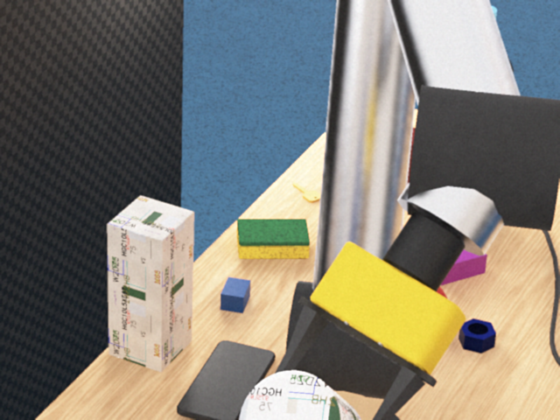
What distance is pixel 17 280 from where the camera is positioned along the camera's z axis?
7.923 ft

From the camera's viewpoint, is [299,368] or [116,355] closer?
[299,368]

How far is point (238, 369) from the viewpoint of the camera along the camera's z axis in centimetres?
196.8

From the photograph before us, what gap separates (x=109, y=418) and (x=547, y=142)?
0.713 meters

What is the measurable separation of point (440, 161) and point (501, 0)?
330.1 centimetres

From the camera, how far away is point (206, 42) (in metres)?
4.319

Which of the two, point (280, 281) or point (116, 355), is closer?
point (116, 355)

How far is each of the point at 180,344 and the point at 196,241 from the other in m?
1.527

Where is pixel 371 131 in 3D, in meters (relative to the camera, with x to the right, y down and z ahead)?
(0.088, -0.075, 1.658)

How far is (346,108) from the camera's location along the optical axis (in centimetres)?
165.9

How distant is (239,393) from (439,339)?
1.922 feet

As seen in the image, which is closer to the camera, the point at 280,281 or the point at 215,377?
the point at 215,377

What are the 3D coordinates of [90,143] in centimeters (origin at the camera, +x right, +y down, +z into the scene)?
(-27.5, -9.6, 250.7)

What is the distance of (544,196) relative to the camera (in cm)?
138.2

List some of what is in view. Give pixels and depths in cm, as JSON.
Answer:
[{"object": "sponge", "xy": [273, 239], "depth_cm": 217.6}, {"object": "phone", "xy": [226, 381], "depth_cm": 194.8}]

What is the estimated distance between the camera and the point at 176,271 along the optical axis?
193.3 cm

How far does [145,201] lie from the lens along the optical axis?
6.389ft

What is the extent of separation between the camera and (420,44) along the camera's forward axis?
57.69 inches
